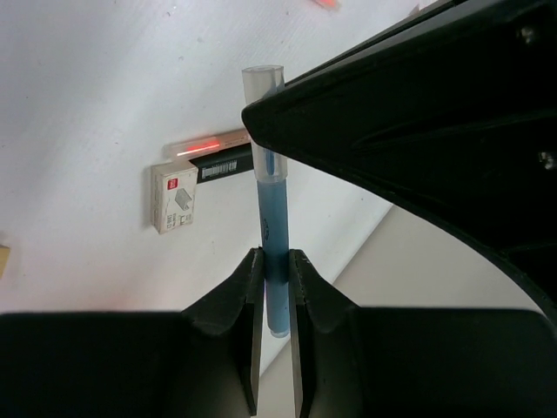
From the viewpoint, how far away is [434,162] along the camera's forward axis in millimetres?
92

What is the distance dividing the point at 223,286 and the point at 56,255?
7.51 inches

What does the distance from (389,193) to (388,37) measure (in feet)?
0.14

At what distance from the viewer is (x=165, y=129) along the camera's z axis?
0.24m

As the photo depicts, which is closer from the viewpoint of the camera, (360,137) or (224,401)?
(224,401)

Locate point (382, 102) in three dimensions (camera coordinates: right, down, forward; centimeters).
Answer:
(2.7, -2.7, 8.7)

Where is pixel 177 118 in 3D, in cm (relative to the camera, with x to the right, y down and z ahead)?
(-6.9, -6.2, 23.9)

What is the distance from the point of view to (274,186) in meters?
0.12

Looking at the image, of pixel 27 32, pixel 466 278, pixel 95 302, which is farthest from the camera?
pixel 466 278

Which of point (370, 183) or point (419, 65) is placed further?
point (370, 183)

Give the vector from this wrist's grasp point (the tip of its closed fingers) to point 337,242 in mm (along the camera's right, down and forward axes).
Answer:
(104, 38, 432)

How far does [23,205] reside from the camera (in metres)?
0.20

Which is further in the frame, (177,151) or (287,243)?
(177,151)

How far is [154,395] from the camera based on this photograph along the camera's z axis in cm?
3.2

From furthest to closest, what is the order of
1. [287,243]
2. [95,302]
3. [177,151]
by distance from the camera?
[95,302] > [177,151] > [287,243]

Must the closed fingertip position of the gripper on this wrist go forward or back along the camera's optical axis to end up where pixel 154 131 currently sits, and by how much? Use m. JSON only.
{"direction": "forward", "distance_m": 0.083}

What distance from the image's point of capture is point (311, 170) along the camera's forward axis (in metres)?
0.40

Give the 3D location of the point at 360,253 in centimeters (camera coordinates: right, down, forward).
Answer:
(17.1, 9.3, 68.9)

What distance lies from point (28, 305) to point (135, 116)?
6.06 inches

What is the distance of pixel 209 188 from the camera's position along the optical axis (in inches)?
11.78

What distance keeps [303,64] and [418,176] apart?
22.9 centimetres

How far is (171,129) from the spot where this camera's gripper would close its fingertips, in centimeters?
13.9

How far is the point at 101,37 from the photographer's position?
0.589ft

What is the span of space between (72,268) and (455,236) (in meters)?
0.25

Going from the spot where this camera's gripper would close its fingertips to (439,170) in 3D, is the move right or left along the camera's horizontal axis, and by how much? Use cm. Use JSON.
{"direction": "right", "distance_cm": 4.4}

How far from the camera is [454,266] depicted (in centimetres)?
60.4

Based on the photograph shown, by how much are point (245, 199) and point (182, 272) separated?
95 mm
